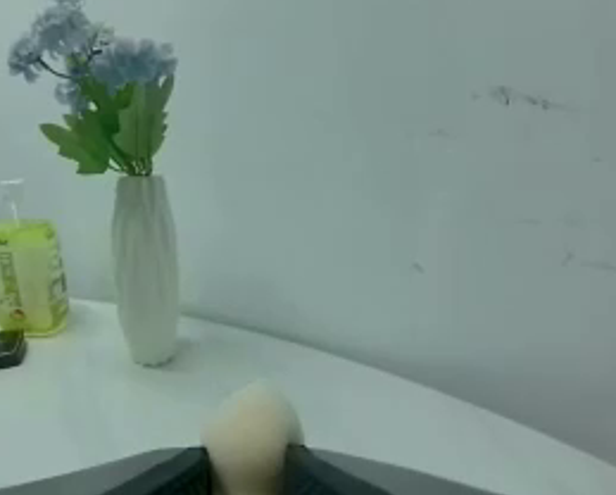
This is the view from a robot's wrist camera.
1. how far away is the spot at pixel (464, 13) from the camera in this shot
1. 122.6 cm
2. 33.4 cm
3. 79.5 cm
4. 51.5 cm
2
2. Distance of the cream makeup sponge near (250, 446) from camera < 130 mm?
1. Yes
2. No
1
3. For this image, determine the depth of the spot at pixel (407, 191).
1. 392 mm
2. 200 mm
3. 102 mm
1
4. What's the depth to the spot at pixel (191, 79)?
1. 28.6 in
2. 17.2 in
2
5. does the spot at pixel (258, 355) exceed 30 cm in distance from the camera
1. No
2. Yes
2
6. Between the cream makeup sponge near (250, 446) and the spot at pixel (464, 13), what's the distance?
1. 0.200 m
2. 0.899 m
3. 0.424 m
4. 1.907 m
3
